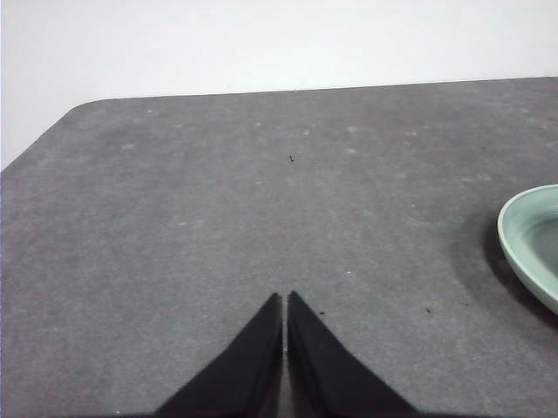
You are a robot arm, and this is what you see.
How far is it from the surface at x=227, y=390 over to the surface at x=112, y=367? I get 20.2cm.
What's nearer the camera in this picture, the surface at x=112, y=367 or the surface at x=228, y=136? The surface at x=112, y=367, by the look of it.
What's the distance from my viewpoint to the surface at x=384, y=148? It's roughly 49.2cm from the lens.
